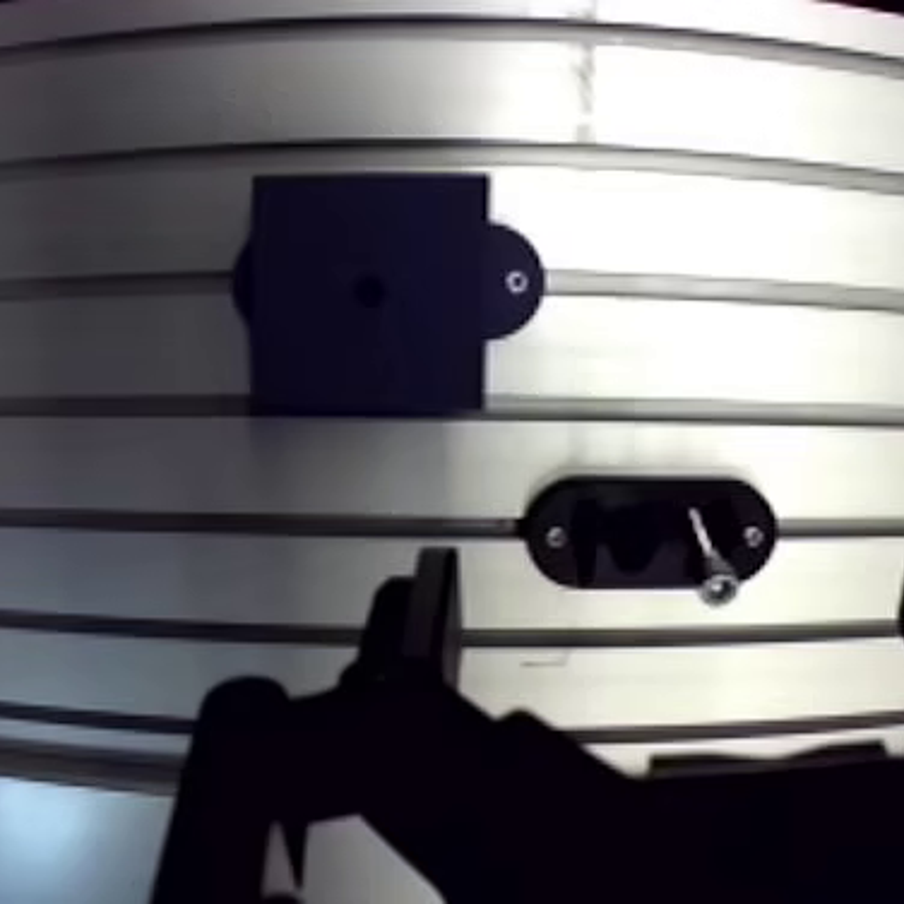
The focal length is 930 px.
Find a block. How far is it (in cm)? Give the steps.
Position in the image: (330, 349)
Edge pixels: (367, 179), (367, 414)
Span in the image = 414 - 179 = 235 px
True span ~ 7.4 cm
Distance from the camera = focal length * true span / span in the image = 930 * 7.4 / 235 = 29.3 cm
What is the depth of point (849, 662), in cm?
40.4
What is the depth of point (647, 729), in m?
0.408
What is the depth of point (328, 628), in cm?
38.9
